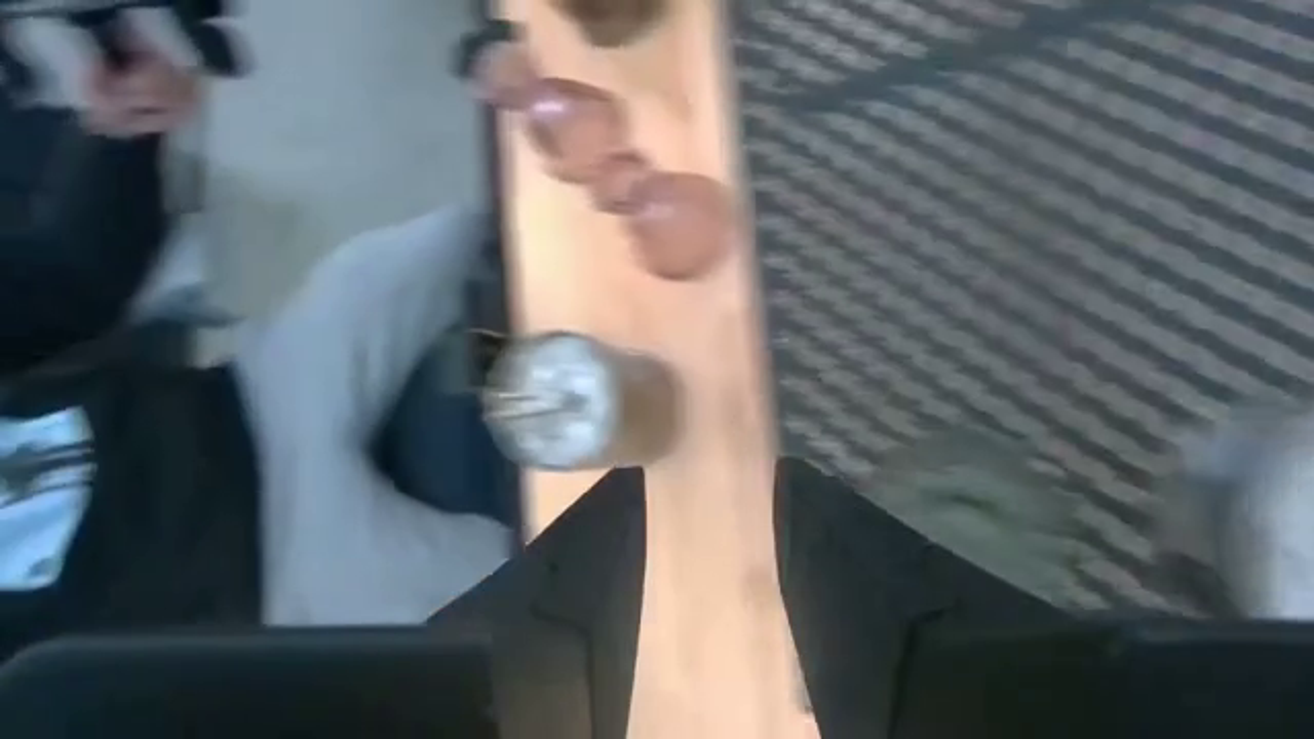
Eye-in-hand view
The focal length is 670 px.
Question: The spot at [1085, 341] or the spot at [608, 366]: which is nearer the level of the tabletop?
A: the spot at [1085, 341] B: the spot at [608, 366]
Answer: A

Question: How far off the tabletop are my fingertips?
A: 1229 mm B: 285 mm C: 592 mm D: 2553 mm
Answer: B

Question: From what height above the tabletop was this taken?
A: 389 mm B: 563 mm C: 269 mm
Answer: A

